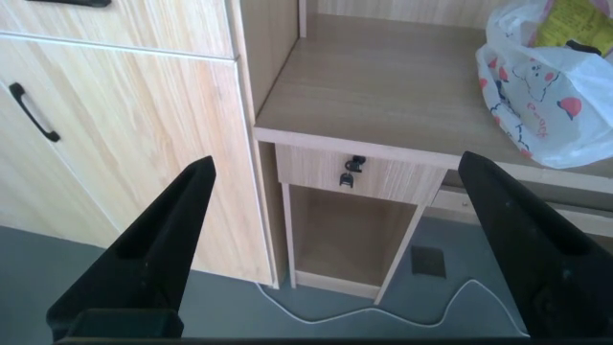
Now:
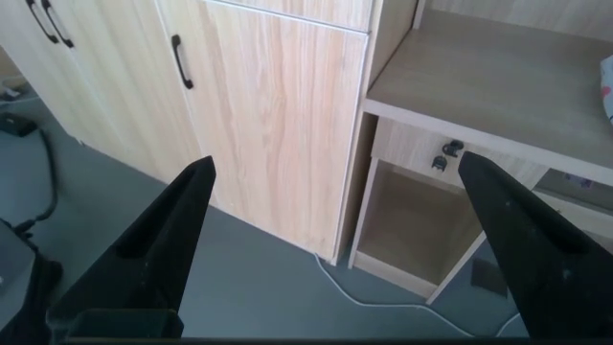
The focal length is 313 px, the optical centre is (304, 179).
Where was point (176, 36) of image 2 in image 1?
[16, 85]
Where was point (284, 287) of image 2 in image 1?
[228, 327]
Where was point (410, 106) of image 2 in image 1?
[303, 128]
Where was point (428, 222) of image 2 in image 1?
[361, 223]
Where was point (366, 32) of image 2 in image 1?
[232, 58]
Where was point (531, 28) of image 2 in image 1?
[414, 23]
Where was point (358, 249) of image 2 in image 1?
[297, 269]
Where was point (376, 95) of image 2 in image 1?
[266, 121]
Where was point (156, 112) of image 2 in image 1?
[27, 170]
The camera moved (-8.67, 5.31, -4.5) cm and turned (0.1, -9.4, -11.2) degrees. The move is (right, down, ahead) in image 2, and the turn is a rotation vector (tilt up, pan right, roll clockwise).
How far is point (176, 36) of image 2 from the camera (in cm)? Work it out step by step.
Same point in image 1: (16, 85)
Lens distortion: small
Without the rotation = (16, 85) rotated by (-0.1, 9.4, 11.2) degrees = (119, 53)
Parallax in x = 119 - 176 = -57 px
Pixels from centre = 119 - 304 = -185 px
Depth = (focal length * move right - pixels from centre * move ahead) / parallax = (313 * (-8.67) - (-185) * (-4.5)) / (-57) = (-2713.71 - 832.5) / (-57) = -3546.21 / (-57) = 62.2 cm
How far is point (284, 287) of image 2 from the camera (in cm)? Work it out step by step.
Same point in image 1: (228, 327)
Lens distortion: small
Without the rotation = (228, 327) rotated by (-0.1, 9.4, 11.2) degrees = (254, 311)
Parallax in x = 254 - 284 = -30 px
Pixels from centre = 254 - 304 = -50 px
Depth = (focal length * move right - pixels from centre * move ahead) / parallax = (313 * (-8.67) - (-50) * (-4.5)) / (-30) = (-2713.71 - 225) / (-30) = -2938.71 / (-30) = 98.0 cm
